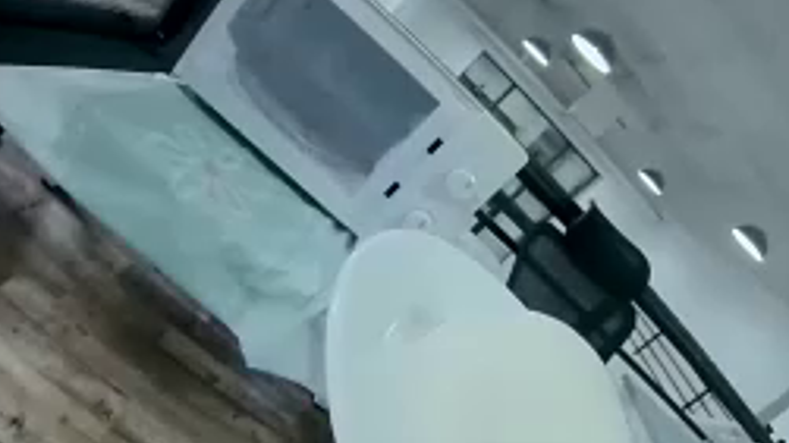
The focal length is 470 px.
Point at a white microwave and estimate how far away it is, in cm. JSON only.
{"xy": [300, 64], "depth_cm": 56.1}
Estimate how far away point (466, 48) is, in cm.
597.6
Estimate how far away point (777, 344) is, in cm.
498.8
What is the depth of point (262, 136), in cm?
60.0
